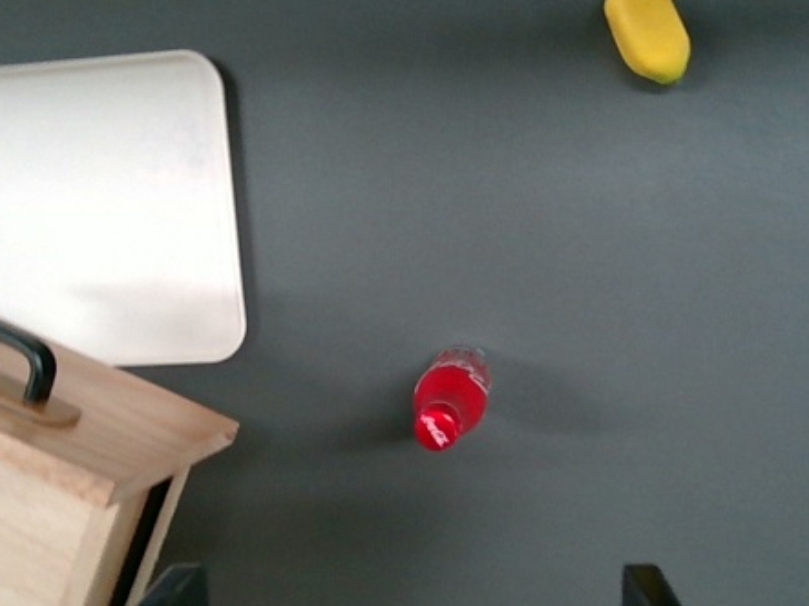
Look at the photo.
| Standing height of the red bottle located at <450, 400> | 18.6 cm. |
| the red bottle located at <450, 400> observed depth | 46.3 cm. |
